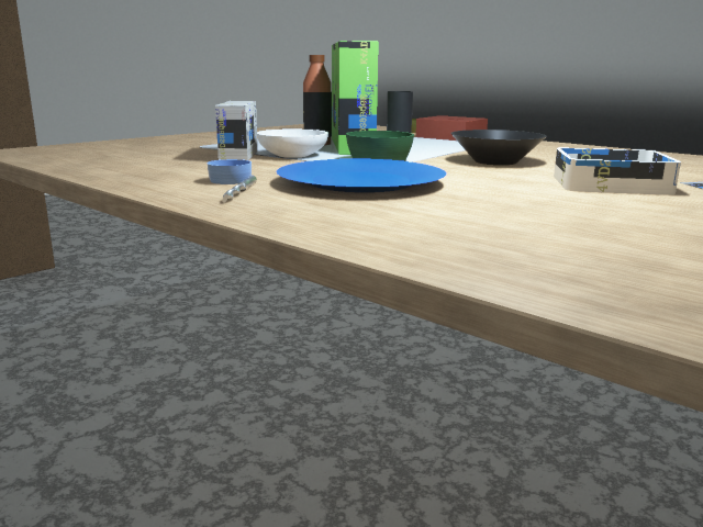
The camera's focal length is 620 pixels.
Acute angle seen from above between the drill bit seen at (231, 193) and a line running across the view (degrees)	84
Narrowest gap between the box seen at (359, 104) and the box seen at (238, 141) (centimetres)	14.6
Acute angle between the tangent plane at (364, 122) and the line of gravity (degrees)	0
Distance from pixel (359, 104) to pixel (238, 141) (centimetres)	22.4
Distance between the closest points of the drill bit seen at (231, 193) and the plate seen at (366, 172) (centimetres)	2.8
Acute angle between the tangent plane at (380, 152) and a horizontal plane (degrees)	72
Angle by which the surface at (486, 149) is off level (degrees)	46
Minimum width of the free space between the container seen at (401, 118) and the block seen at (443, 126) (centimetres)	1.2
